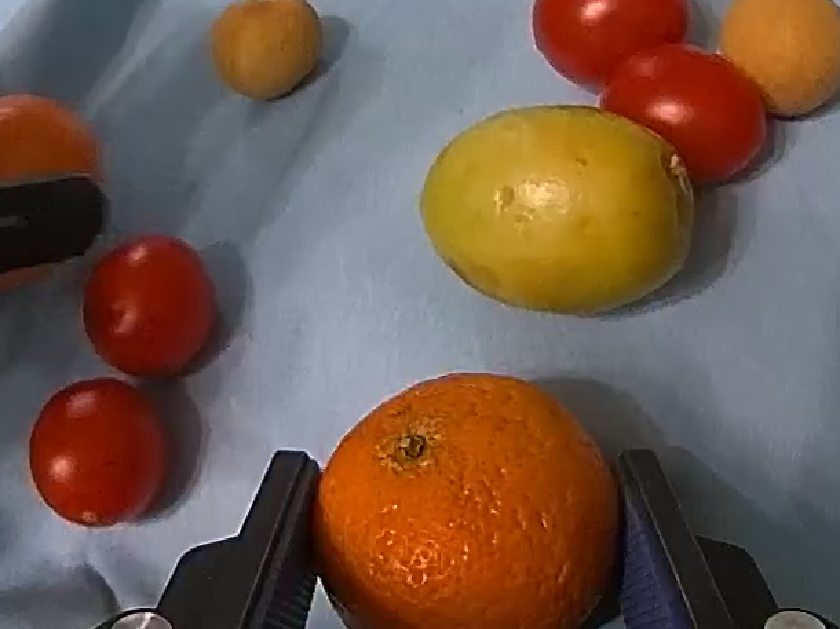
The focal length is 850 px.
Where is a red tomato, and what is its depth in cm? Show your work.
Position in the image: (682, 113)
Opposite edges: (633, 59), (761, 161)
Apparent size = √((761 - 633)² + (161 - 59)²) = 164 px
Real size ≈ 2.9 cm
Depth = focal length · real size / apparent size = 850 · 2.9 / 164 = 15.0 cm
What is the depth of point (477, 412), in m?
0.105
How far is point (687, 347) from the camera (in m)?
0.136
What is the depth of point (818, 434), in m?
0.120
